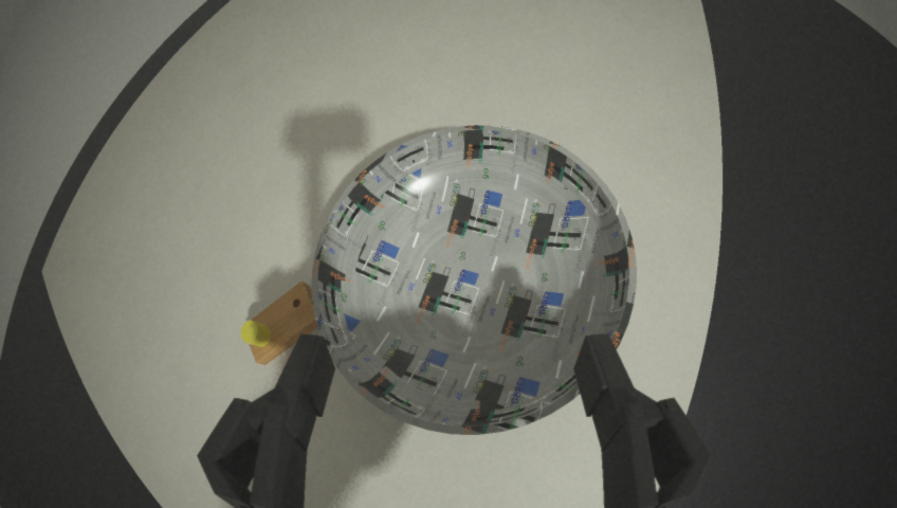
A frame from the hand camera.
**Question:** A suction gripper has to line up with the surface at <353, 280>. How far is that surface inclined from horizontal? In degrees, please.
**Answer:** 43

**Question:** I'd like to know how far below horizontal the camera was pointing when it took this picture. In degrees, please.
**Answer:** 66

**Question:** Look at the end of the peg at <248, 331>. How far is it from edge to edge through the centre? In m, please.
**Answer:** 0.016

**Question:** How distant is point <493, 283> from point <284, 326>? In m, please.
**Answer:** 0.143

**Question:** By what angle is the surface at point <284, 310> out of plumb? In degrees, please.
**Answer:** 90

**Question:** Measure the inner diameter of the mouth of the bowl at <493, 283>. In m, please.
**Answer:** 0.167

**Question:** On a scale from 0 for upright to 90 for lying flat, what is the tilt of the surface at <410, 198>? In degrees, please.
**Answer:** 53

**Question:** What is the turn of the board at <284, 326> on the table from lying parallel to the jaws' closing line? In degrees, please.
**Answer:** 34

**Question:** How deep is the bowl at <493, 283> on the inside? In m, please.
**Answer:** 0.044

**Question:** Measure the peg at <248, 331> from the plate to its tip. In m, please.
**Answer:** 0.015

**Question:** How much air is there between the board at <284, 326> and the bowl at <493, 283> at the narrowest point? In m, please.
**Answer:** 0.029

